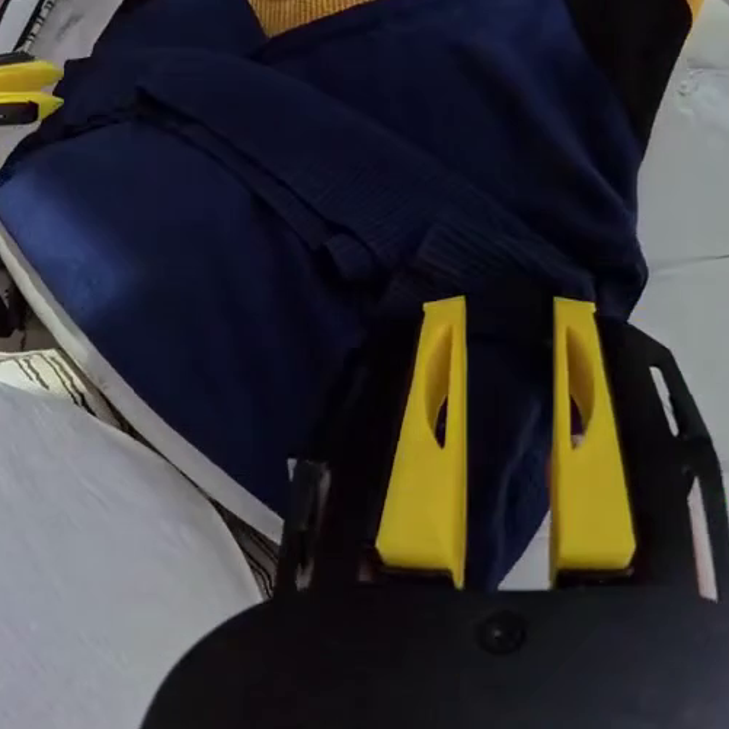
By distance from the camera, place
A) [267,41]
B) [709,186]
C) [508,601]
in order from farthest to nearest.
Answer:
[267,41] > [709,186] > [508,601]

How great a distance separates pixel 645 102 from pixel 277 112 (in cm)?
19.1

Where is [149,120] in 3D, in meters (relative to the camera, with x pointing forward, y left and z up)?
(0.232, 0.155, 0.152)

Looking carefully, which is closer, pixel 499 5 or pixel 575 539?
pixel 575 539

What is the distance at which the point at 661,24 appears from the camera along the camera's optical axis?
12.7 cm

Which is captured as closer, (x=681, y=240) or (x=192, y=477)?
(x=681, y=240)

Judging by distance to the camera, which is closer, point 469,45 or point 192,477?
point 469,45

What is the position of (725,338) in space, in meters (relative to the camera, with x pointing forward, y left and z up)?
(0.142, -0.169, 0.008)

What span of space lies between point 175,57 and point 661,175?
313 mm

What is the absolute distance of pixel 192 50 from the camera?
8.75 inches

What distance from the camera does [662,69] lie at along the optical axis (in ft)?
0.435

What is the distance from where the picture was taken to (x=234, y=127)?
0.202 m

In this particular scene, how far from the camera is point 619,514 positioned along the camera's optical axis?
0.057 m

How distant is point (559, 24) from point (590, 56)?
2.8 cm

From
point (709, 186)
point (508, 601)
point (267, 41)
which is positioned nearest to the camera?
point (508, 601)

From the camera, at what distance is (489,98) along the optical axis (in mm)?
162

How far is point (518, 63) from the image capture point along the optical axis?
0.157m

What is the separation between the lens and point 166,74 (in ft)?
0.719

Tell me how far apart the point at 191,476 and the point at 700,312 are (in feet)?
0.998

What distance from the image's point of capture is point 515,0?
0.156 metres

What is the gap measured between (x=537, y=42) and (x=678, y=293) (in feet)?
0.493

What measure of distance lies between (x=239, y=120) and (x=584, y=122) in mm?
182

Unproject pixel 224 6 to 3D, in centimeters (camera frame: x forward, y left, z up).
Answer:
(22.6, 12.4, 24.8)
